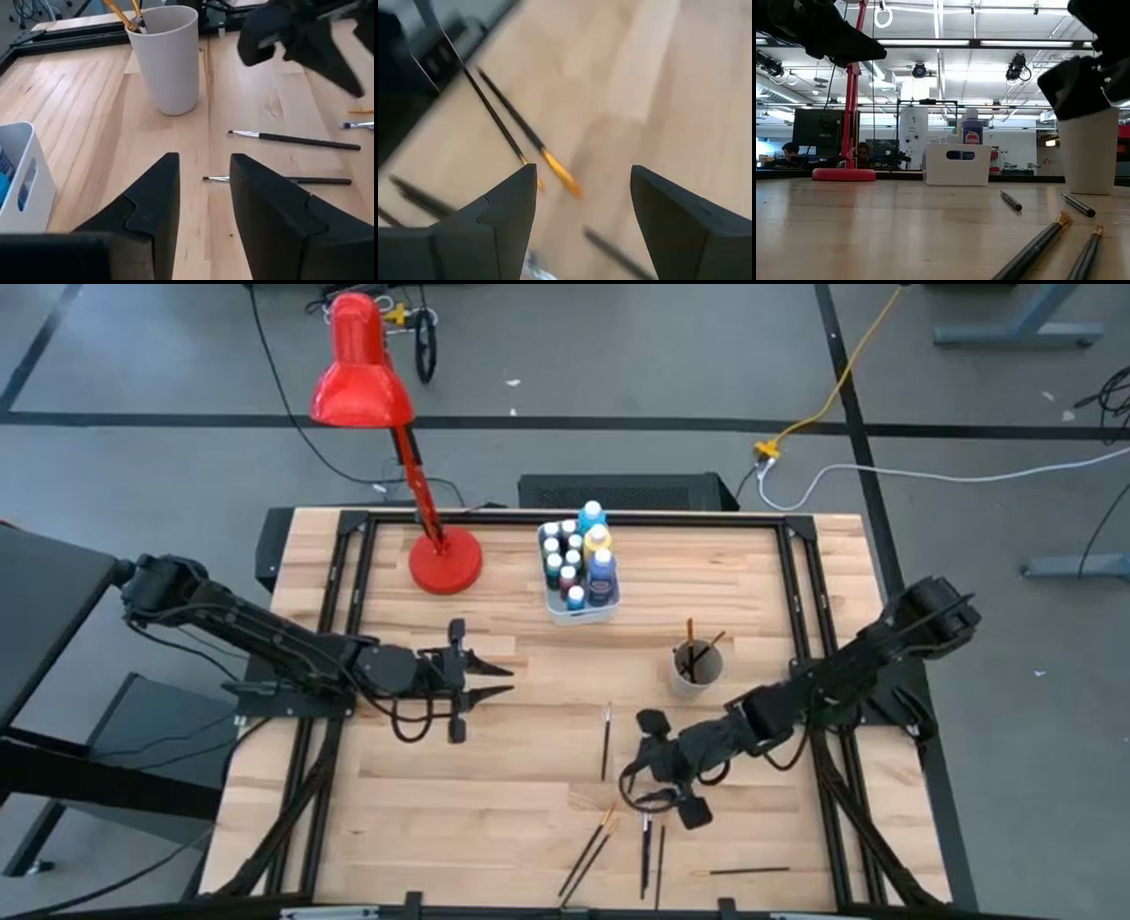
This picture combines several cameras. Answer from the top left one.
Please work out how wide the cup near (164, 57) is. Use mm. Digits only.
70
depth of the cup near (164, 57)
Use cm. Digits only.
37.2
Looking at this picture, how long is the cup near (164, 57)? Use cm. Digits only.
13.3
